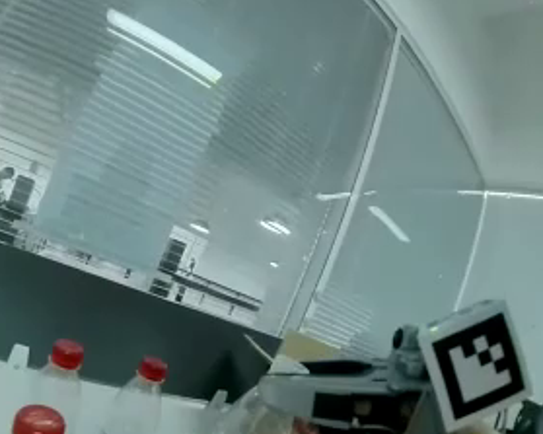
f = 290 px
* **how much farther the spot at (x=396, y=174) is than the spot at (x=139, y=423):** 998 mm
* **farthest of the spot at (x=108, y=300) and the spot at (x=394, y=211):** the spot at (x=394, y=211)
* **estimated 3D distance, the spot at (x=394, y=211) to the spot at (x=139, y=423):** 1214 mm
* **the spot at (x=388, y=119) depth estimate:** 1216 mm
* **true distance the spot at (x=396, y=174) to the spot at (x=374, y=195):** 181 mm
